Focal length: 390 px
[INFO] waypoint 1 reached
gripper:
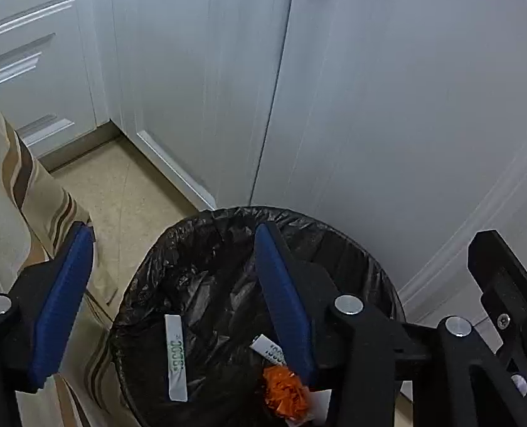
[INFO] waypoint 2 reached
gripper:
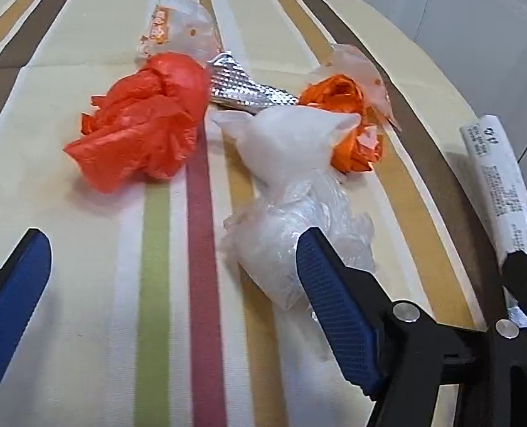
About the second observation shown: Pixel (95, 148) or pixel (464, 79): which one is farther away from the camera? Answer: Pixel (464, 79).
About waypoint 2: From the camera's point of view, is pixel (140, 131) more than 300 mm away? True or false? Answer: False.
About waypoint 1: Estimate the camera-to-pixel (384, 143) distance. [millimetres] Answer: 346 mm.
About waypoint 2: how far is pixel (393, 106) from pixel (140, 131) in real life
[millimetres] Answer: 197 mm.
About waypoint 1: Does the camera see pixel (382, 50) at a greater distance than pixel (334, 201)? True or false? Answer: False.
